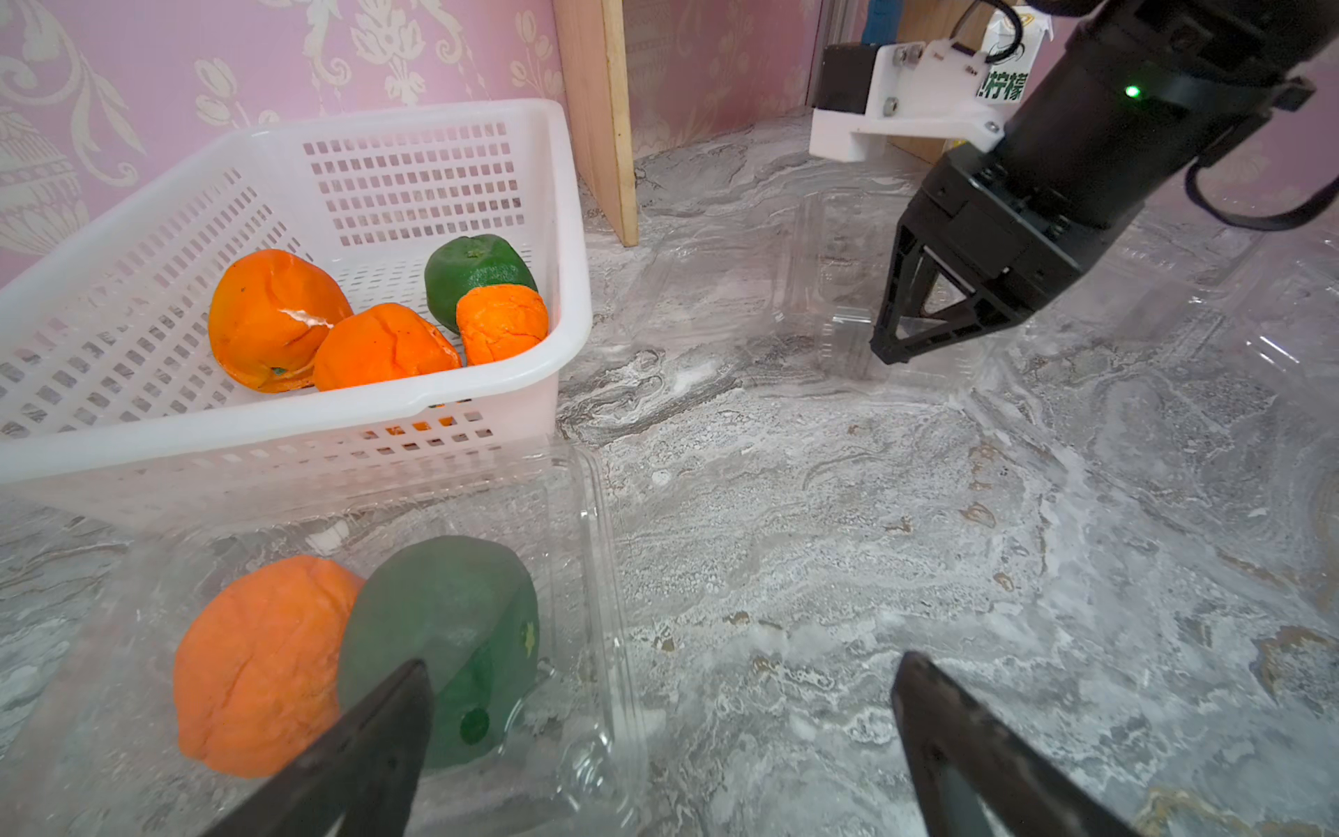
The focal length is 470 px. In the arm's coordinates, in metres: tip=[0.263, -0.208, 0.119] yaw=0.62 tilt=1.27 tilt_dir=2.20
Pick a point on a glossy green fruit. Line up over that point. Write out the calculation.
Glossy green fruit: pixel (448, 605)
Spot straight below the gripper: (670, 788)
Offset right in the picture: about -0.073 m
Offset up in the picture: about 0.037 m
Picture right, in the arm's axes = (cos(yaw), sin(yaw)) = (cos(0.62), sin(0.62)) = (0.814, 0.581)
Picture up, in the arm's axes = (-sin(yaw), cos(yaw)) = (-0.581, 0.814)
Move = offset right * picture right + offset up * picture up = -0.073 * (0.814, 0.581) + 0.037 * (-0.581, 0.814) = (-0.081, -0.012) m
New position = tip + move = (0.263, -0.208) + (-0.081, -0.012) = (0.182, -0.220) m
Distance to move = sqrt((-0.081)^2 + (-0.012)^2) = 0.082 m
Lined up before moving (within 0.02 m)? 0.082 >= 0.02, so no
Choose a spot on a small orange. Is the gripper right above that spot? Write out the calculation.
Small orange: pixel (276, 309)
Spot straight below the gripper: (670, 788)
Offset right in the picture: about -0.227 m
Offset up in the picture: about 0.202 m
Picture right, in the arm's axes = (cos(yaw), sin(yaw)) = (cos(0.62), sin(0.62)) = (0.814, 0.581)
Picture up, in the arm's axes = (-sin(yaw), cos(yaw)) = (-0.581, 0.814)
Move = offset right * picture right + offset up * picture up = -0.227 * (0.814, 0.581) + 0.202 * (-0.581, 0.814) = (-0.302, 0.033) m
New position = tip + move = (0.263, -0.208) + (-0.302, 0.033) = (-0.039, -0.175) m
Distance to move = sqrt((-0.302)^2 + 0.033^2) = 0.304 m
Lined up (within 0.02 m)? 0.304 >= 0.02, so no
